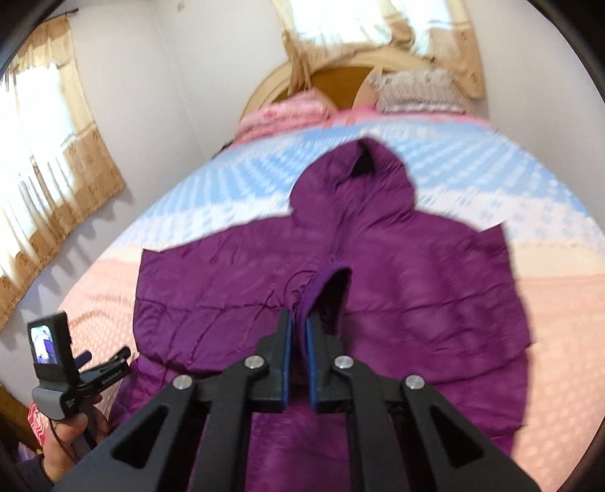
* **more distant of point column 134, row 264 / point column 387, row 103:** Point column 387, row 103
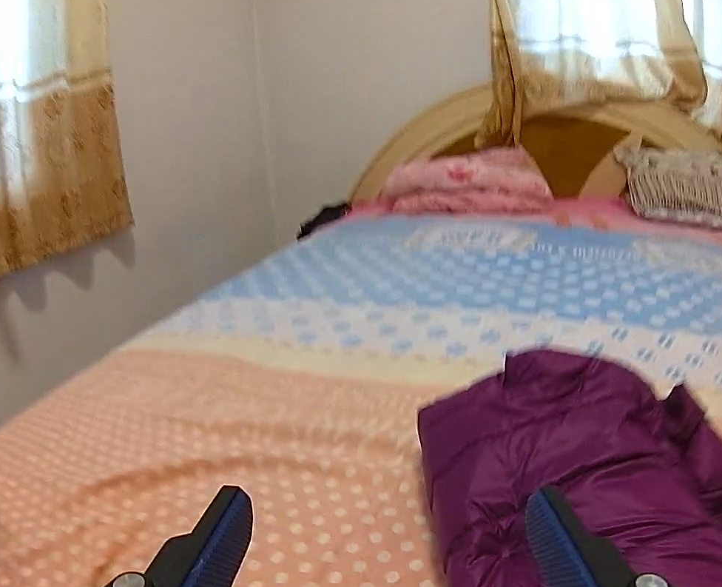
* **more distant of point column 581, row 222 / point column 655, row 442:** Point column 581, row 222
